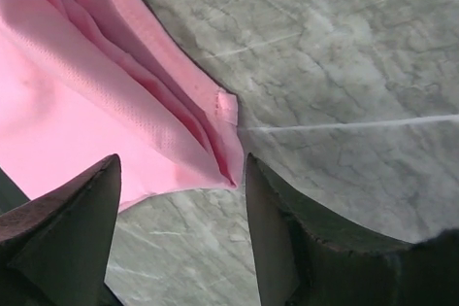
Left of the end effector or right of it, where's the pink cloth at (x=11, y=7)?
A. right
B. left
B
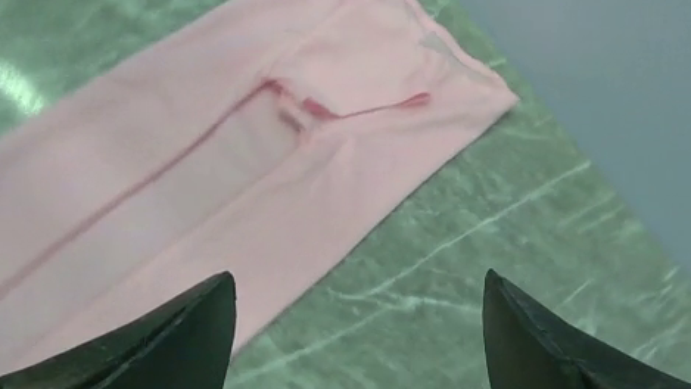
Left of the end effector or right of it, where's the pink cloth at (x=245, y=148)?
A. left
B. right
A
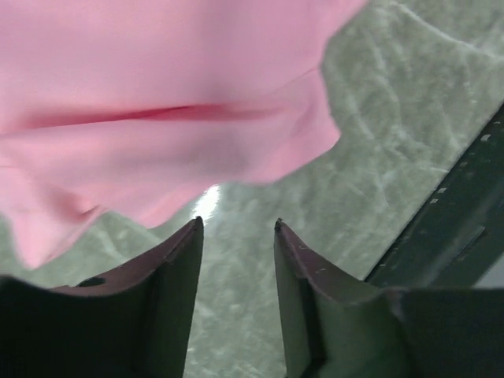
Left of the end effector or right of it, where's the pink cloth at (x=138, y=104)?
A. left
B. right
A
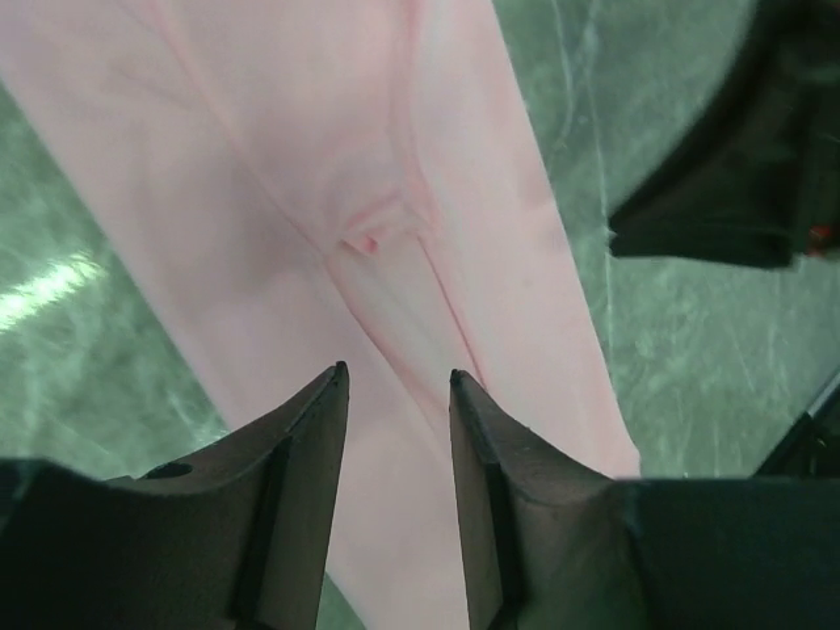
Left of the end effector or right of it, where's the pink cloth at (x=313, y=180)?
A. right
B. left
B
